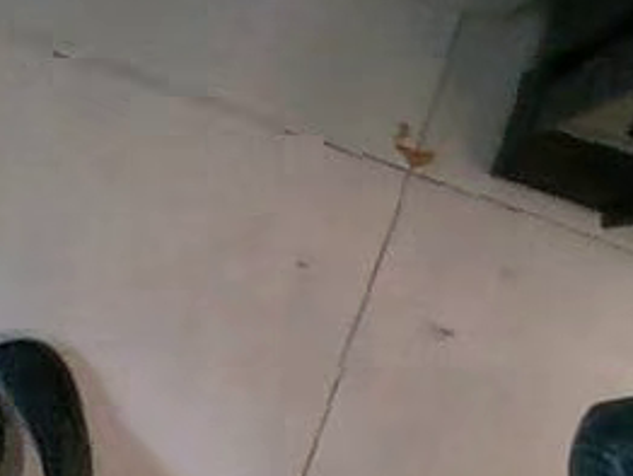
- Between point <119, 80> and point <612, 426>, which is at greater depth? Format: JSON
- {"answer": "point <119, 80>"}
- Give me the range from the camera to point <523, 42>. I need it in inches. Format: JSON
- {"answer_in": 26.0}
- Is point <622, 187> more than 40 inches from where the picture was taken? Format: JSON
- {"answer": false}
- Tell me the distance from the viewpoint to point <95, 18>. I need it in inches. Format: JSON
- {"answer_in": 24.6}
- i need the depth for point <3, 230>
I need it in inches. Format: JSON
- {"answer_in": 24.3}
